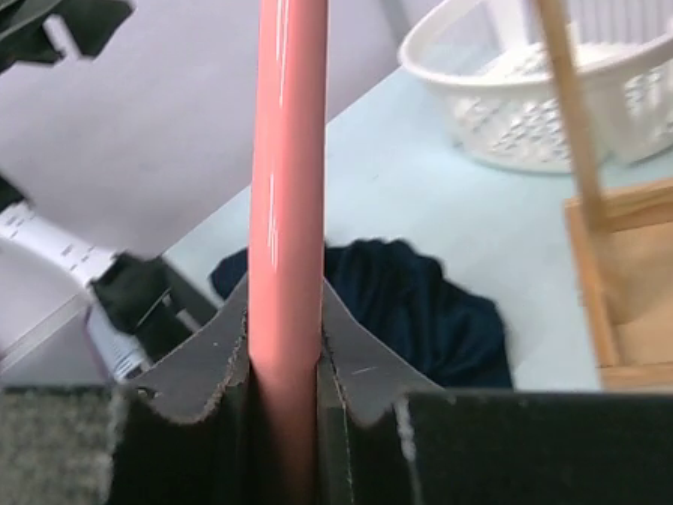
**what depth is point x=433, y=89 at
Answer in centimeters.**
76.9

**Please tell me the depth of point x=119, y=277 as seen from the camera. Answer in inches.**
28.3

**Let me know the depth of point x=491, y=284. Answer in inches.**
26.4

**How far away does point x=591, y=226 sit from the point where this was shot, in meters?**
0.486

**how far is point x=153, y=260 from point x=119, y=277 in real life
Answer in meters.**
0.051

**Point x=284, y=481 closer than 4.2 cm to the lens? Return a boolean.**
False

